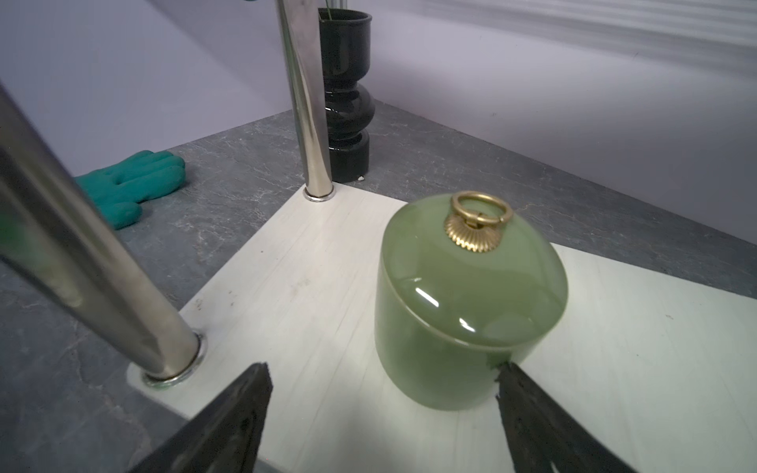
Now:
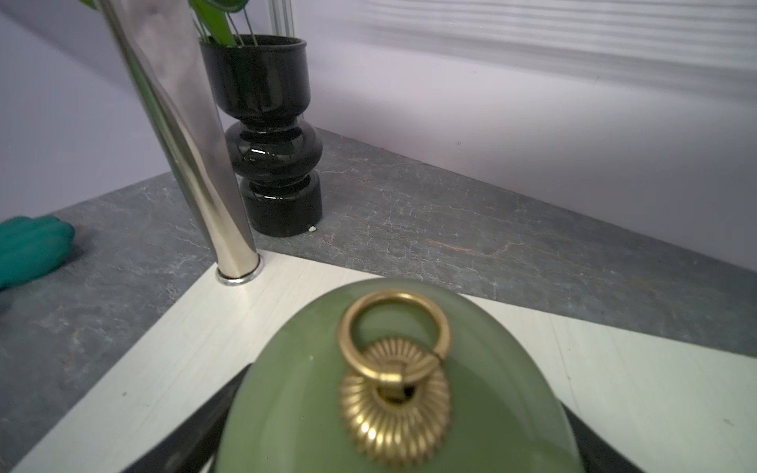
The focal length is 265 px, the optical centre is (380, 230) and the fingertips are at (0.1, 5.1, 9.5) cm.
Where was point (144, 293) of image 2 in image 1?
[239, 212]
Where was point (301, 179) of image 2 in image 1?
[355, 135]
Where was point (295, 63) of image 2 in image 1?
[362, 35]
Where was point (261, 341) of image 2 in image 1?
[340, 235]
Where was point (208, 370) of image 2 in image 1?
[309, 246]
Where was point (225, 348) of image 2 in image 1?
[317, 236]
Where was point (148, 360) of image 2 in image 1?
[271, 237]
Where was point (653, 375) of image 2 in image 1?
[621, 288]
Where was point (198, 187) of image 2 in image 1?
[307, 125]
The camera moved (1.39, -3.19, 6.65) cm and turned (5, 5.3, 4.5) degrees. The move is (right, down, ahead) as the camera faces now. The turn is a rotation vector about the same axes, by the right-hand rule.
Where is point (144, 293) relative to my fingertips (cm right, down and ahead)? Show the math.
In image 1: (239, 212)
Lens distortion: small
Corrected for the turn = (239, 212) rotated by (-5, -5.3, -4.5) degrees = (206, 248)
Parallax in x = 206 - 144 = 62 px
Pixels from centre = 206 - 380 = -174 px
Depth = (focal length * move right - pixels from centre * move ahead) / parallax = (265 * 1.39 - (-174) * 6.65) / 62 = (368.35 - (-1157.1)) / 62 = 1525.45 / 62 = 24.6 cm
Right of the camera ≈ -21.9 cm
Down from the camera ≈ 5.5 cm
From the fingertips = (right, down, depth) - fingertips = (-21.9, 5.5, 24.6) - (0.1, 5.1, 9.5) = (-22.0, 0.4, 15.1) cm
Is that point where the fingertips would close? no
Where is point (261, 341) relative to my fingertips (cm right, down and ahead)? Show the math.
In image 1: (340, 235)
Lens distortion: small, but non-square pixels can throw off triangulation
Depth ≈ 14.9 cm
Right of the camera ≈ -6.7 cm
Down from the camera ≈ 5.8 cm
From the fingertips = (right, down, depth) - fingertips = (-6.7, 5.8, 14.9) - (0.1, 5.1, 9.5) = (-6.8, 0.7, 5.4) cm
Is that point where the fingertips would close? no
